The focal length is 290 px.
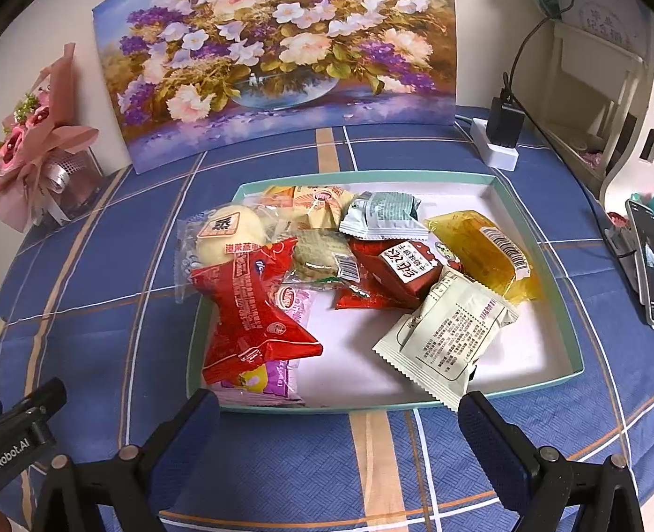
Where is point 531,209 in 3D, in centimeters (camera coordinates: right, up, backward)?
(25.6, 8.1, -29.2)

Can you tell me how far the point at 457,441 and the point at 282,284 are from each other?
167 millimetres

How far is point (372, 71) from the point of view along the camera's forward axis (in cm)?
38.1

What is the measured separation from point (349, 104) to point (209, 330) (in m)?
0.402

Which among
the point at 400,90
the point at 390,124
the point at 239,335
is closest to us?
the point at 239,335

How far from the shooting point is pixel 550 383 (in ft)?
0.462

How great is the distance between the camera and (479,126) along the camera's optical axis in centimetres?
37.7

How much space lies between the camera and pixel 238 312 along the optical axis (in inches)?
5.38

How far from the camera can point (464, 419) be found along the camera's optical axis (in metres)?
0.088

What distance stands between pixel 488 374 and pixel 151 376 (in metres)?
0.283

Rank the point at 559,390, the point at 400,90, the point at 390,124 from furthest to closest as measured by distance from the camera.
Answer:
1. the point at 390,124
2. the point at 400,90
3. the point at 559,390

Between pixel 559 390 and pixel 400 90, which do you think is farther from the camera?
pixel 400 90

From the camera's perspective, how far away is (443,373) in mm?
153

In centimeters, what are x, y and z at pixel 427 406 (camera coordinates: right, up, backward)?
(6.7, -9.2, -16.5)

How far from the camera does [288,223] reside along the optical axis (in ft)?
0.802

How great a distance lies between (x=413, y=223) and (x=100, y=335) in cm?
33.8

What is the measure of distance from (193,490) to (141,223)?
1.153ft

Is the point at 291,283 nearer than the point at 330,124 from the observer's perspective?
Yes

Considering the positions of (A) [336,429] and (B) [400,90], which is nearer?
(A) [336,429]

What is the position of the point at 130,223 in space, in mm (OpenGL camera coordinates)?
(-295, 75, -358)

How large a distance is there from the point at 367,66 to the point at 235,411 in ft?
1.589

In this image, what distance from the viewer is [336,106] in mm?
423

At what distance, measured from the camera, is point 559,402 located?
0.510 ft
